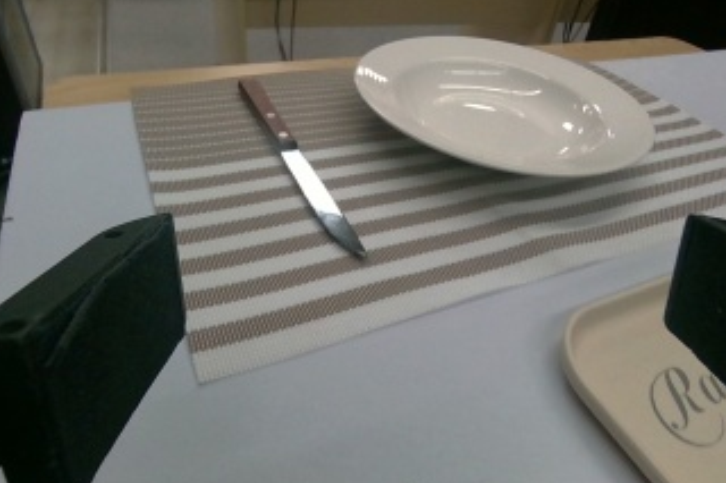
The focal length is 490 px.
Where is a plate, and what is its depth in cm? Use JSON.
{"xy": [491, 100], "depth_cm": 40.2}
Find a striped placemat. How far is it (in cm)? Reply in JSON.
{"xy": [470, 230], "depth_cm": 28.3}
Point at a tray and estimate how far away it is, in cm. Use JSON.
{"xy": [704, 447], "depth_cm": 19.2}
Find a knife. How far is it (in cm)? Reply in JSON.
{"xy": [330, 216], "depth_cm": 27.3}
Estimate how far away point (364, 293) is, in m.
0.24
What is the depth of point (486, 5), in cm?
175.9
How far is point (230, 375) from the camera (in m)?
0.20
